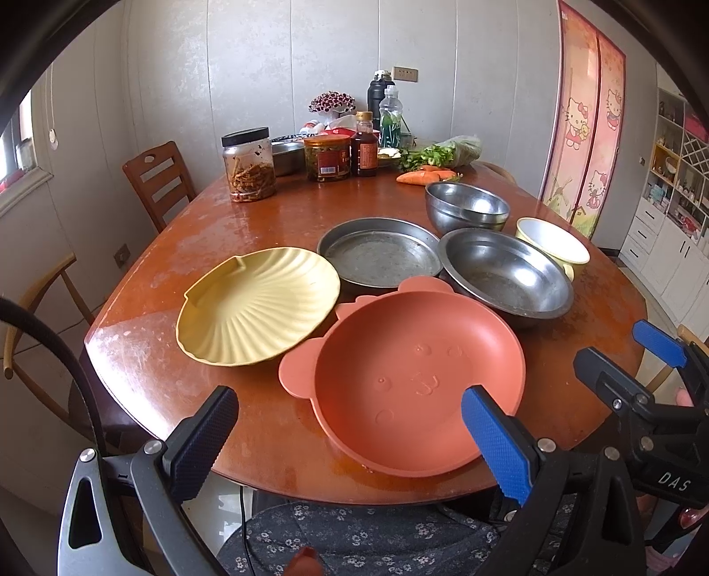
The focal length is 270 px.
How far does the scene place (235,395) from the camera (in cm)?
10.6

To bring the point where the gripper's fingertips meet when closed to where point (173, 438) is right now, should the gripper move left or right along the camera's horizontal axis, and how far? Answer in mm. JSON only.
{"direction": "left", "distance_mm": 59}

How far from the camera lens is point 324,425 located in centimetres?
13.8

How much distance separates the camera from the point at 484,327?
0.200m

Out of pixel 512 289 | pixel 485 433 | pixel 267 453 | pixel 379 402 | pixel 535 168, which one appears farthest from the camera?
pixel 535 168

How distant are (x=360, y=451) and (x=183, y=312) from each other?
188mm

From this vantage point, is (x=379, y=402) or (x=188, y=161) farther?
(x=188, y=161)

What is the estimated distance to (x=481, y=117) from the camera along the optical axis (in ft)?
3.521

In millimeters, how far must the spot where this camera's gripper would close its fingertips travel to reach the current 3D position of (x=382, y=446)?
53

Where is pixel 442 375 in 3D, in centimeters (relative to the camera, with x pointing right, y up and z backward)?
(6.7, -4.8, -19.0)

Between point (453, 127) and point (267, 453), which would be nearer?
point (267, 453)

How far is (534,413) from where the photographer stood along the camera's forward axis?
162mm

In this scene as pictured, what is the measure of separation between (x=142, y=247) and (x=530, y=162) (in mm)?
2322

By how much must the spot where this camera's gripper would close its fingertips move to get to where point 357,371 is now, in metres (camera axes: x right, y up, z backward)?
(0.004, -0.009, -0.059)

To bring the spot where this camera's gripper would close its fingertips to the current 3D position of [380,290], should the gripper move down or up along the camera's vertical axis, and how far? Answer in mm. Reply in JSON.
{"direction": "up", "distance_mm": 52}

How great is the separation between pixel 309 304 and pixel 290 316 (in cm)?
2.1

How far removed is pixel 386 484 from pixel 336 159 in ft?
1.829

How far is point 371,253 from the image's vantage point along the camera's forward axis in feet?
1.029

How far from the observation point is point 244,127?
100.9 centimetres

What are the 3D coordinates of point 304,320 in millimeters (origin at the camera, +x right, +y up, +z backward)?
(-40, -9, -230)

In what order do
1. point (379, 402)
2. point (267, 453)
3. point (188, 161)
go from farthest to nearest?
point (188, 161) → point (379, 402) → point (267, 453)

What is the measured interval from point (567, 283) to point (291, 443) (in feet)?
0.927

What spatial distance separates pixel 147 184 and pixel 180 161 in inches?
12.48

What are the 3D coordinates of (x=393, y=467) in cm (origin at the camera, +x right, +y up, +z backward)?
(2.1, -8.0, -12.1)

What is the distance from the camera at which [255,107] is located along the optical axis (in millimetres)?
949

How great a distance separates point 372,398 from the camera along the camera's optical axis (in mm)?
177
